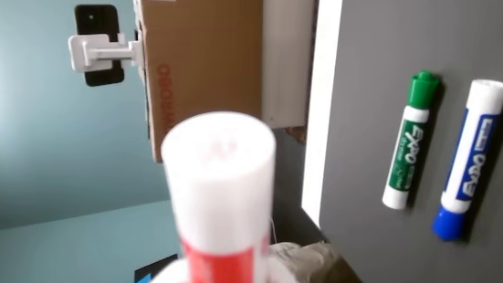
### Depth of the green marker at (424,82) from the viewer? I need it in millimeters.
About 236 millimeters.

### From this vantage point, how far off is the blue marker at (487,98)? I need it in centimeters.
About 19.0 centimeters.

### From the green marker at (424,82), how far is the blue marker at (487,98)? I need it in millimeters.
About 49 millimeters.

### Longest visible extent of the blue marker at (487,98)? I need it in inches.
About 4.5 inches.

